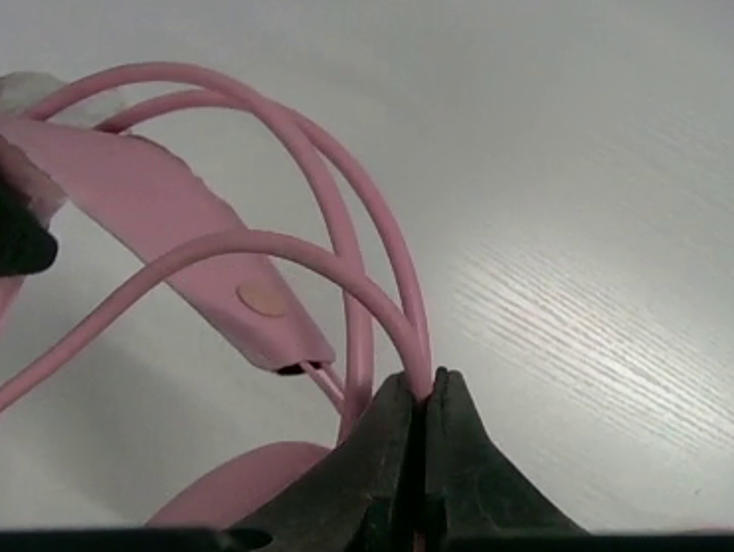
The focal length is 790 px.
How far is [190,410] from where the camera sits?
1.257ft

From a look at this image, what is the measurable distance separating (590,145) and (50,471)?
0.315m

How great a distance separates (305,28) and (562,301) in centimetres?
19.9

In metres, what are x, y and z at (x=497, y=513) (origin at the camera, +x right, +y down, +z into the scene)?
(0.014, 0.025, 0.080)

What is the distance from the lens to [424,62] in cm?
42.4

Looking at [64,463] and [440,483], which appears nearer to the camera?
[440,483]

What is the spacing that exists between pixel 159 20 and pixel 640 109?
0.861ft

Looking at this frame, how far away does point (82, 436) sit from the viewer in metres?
0.380

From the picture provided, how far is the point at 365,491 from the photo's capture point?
0.088 meters

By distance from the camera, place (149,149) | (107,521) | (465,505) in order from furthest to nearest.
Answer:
(107,521) > (149,149) > (465,505)

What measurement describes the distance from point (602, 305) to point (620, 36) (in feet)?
0.513

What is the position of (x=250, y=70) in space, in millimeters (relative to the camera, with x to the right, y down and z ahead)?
(-60, -108, 420)

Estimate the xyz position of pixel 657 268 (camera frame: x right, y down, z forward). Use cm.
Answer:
(15.5, -0.4, 40.4)

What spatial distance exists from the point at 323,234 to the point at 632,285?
16.3 centimetres

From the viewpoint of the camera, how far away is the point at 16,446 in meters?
0.378

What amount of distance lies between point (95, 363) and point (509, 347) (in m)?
0.201

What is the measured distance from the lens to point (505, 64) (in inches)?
16.75

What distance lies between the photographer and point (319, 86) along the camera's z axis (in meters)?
0.419

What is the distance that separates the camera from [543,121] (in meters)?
0.419

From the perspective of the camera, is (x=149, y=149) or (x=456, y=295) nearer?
(x=149, y=149)

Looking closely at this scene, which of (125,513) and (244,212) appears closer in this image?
(125,513)

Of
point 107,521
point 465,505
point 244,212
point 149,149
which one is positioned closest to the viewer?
point 465,505

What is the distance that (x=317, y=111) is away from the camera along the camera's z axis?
0.417 meters
